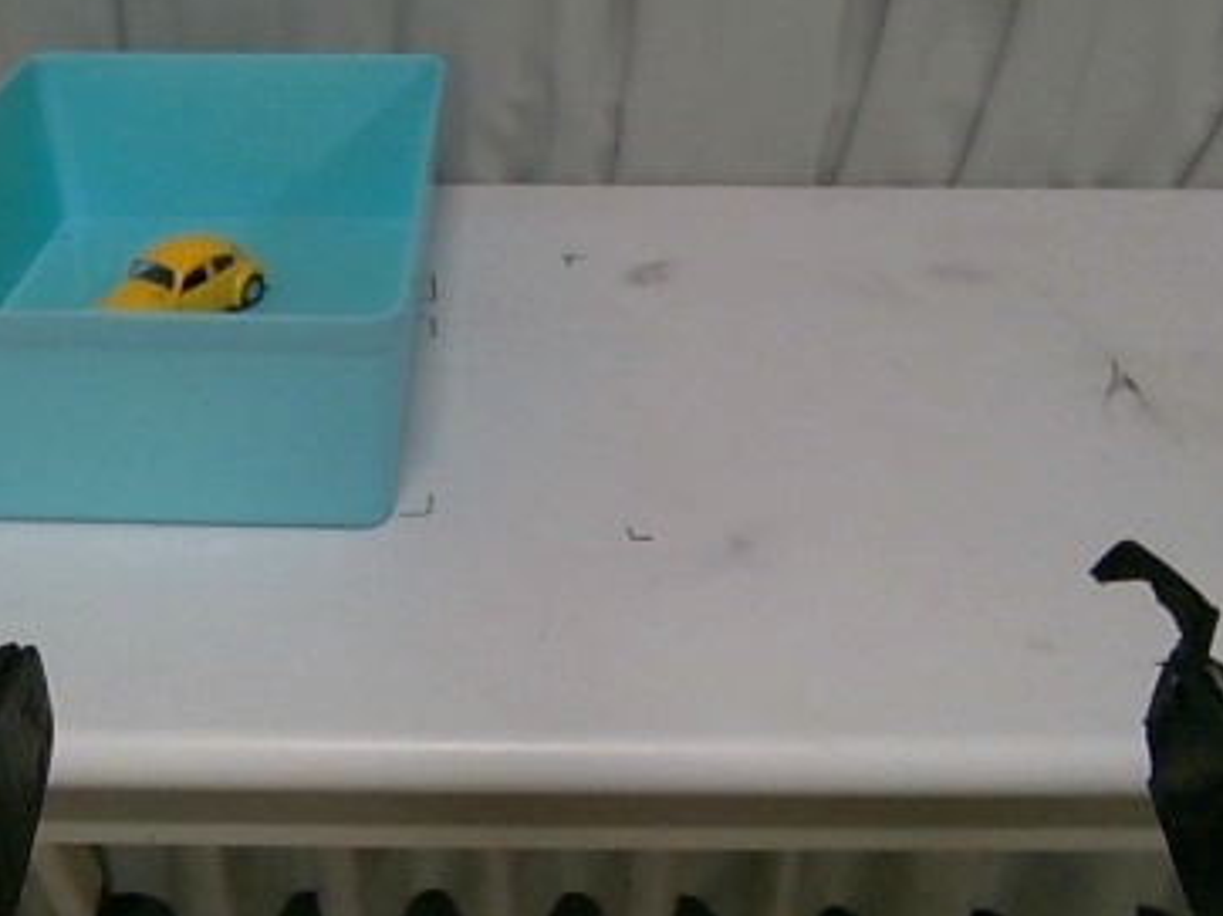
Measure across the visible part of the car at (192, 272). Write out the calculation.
True size ~ 6.6 cm
Opposite edges: (126, 272), (261, 272)
Apparent size = 261 - 126 = 135 px
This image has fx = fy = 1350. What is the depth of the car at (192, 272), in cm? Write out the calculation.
Depth = focal length * true size / apparent size = 1350 * 6.6 / 135 = 66.0 cm
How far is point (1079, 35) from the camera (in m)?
0.713
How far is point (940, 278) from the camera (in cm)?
74.0
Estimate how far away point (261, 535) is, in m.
0.525
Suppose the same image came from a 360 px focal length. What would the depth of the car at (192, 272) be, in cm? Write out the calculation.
Depth = focal length * true size / apparent size = 360 * 6.6 / 135 = 17.6 cm
